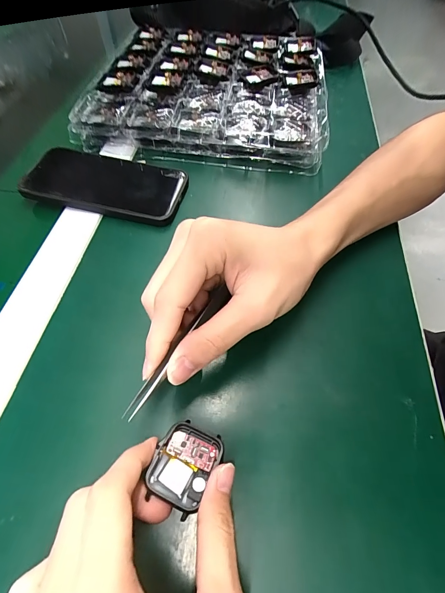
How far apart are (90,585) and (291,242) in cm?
19.8

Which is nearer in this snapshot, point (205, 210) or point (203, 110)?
point (205, 210)

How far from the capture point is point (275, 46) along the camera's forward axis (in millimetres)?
417

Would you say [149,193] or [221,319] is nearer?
[221,319]

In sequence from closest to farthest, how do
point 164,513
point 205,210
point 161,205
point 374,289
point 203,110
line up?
point 164,513 < point 374,289 < point 161,205 < point 205,210 < point 203,110

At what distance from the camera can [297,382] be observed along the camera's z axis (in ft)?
0.733

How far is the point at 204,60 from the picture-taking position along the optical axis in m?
0.395

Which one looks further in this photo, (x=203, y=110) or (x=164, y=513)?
(x=203, y=110)

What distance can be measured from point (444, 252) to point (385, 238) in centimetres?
117.7

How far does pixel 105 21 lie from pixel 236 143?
1.320 m

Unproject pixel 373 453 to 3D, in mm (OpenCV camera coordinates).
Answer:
(98, 102, 197)

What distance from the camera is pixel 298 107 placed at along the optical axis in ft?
1.174

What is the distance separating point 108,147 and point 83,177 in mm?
76

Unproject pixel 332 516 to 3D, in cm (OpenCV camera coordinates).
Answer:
(6.6, 13.2, 18.2)

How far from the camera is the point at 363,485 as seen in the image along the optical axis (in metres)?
0.189

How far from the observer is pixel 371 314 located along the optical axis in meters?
0.252

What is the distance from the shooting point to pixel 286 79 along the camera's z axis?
37.4cm

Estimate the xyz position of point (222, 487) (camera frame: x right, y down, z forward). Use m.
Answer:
(0.000, 0.107, 0.171)

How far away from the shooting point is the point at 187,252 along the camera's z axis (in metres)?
0.174

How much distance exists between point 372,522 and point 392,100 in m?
0.722

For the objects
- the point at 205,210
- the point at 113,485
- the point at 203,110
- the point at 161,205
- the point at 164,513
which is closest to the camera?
the point at 113,485

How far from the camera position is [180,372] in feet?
0.588

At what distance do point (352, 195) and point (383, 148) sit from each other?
0.094 meters
